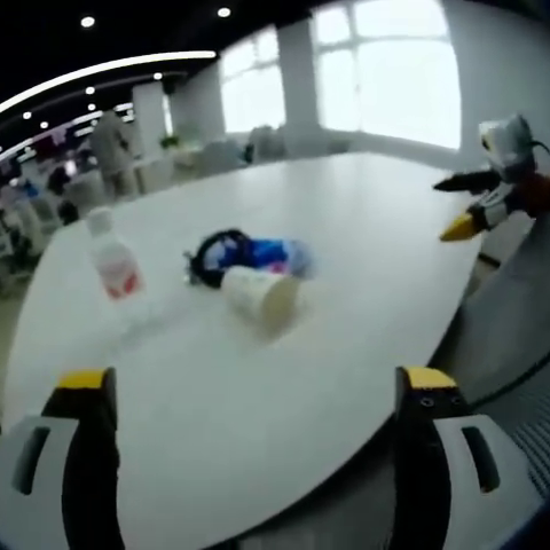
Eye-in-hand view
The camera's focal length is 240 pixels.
- From end to end, how long is the white paper cup? Reply in plain English.
- close to 98 millimetres
- the white paper cup how wide
Reply in plain English.
- Close to 62 millimetres.
- depth of the white paper cup
Reply in plain English.
- It's about 279 millimetres away.
